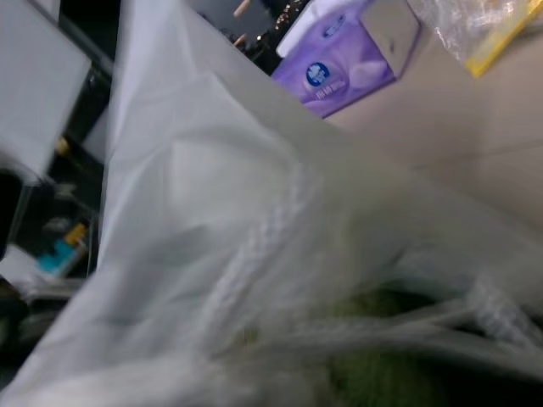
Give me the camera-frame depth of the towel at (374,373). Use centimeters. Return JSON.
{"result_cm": 6.5}

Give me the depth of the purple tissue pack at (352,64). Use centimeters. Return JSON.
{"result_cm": 27.8}

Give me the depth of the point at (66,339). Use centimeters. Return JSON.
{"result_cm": 9.3}

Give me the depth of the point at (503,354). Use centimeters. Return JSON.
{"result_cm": 6.8}

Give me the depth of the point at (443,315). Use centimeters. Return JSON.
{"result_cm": 7.6}

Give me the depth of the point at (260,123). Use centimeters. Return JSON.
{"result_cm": 10.0}

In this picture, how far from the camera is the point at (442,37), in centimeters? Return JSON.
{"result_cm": 21.5}

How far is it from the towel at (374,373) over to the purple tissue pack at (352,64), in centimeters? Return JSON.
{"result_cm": 26.5}

